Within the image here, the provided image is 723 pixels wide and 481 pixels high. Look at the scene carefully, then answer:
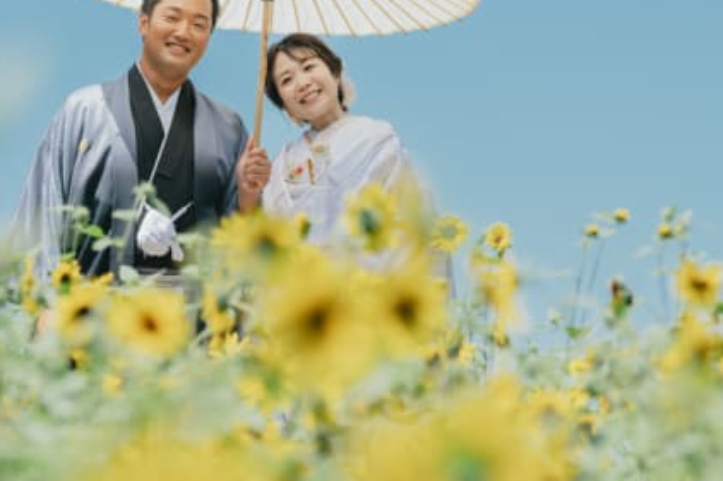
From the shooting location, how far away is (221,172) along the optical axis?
5.51m

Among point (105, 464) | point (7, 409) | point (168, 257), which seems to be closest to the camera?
point (105, 464)

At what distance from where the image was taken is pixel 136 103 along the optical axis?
17.9 ft

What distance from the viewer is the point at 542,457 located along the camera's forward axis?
160cm

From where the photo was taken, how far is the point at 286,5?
6488mm

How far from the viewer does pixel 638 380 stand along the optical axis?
2.75m

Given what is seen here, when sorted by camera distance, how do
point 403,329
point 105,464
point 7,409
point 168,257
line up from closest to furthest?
point 105,464
point 403,329
point 7,409
point 168,257

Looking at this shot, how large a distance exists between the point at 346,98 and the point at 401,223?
3320mm

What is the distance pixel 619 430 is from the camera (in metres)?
2.43

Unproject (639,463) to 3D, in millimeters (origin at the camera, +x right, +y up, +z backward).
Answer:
(450, -360, -2453)

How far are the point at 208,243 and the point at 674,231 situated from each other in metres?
1.36

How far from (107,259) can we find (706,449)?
3.28m

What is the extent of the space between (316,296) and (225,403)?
270 millimetres

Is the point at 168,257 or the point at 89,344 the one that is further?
the point at 168,257

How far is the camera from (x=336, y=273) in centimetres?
178

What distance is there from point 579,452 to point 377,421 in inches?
13.7

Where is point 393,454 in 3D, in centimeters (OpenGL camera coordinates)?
(3, -19, -134)

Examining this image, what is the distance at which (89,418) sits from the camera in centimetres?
234

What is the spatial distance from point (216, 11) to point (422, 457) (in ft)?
14.0

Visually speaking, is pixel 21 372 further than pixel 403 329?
Yes

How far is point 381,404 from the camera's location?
213cm

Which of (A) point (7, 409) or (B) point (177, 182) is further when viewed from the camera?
(B) point (177, 182)

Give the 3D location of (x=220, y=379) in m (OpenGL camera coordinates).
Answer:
(-0.18, -0.18, -1.97)
